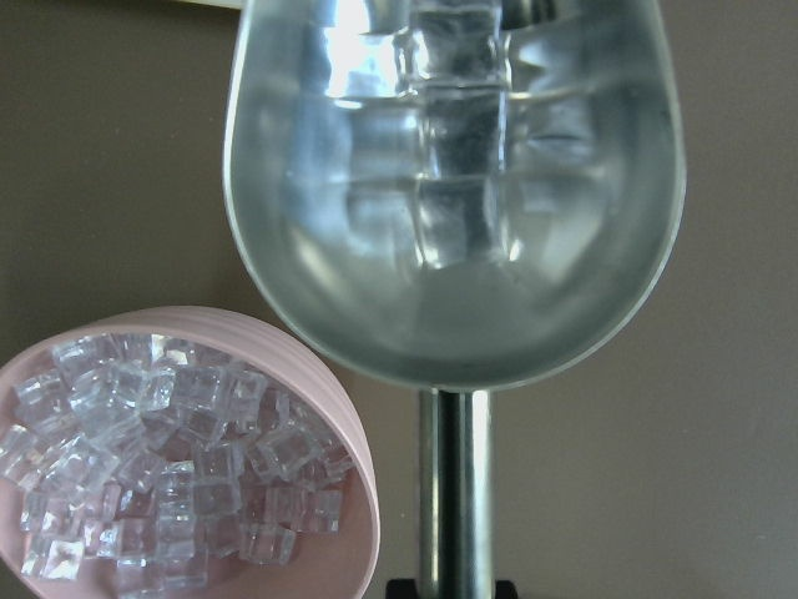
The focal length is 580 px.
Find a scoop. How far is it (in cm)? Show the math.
Position in the image: (455, 174)
Opposite edges: (266, 298), (645, 298)
Span in pixels = 645 − 266 = 379 px
Physical span ≈ 8.4 cm
Depth = focal length × physical span / span in pixels = 580 × 8.4 / 379 = 12.9 cm
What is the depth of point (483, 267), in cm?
12.2
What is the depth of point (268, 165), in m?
0.124
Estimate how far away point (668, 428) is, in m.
0.341
